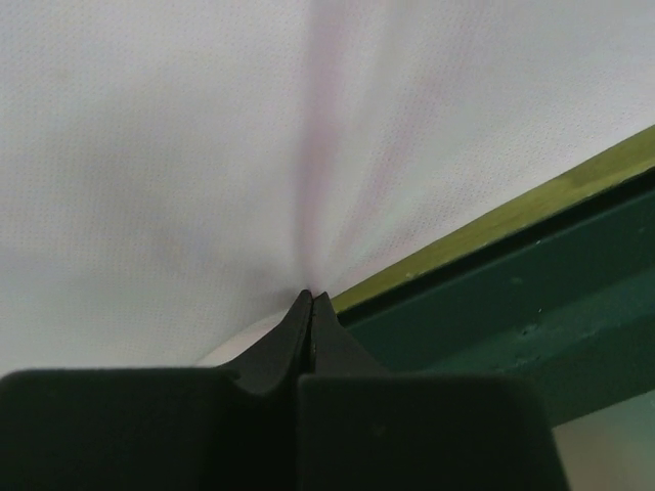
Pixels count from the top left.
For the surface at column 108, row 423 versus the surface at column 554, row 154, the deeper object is the surface at column 554, row 154.
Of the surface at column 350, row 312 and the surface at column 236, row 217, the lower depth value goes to the surface at column 236, row 217.
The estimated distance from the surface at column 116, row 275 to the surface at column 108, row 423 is 5 inches.
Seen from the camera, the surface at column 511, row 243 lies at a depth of 6 inches.
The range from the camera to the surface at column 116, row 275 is 6 inches.
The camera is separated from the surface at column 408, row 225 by 6 inches.
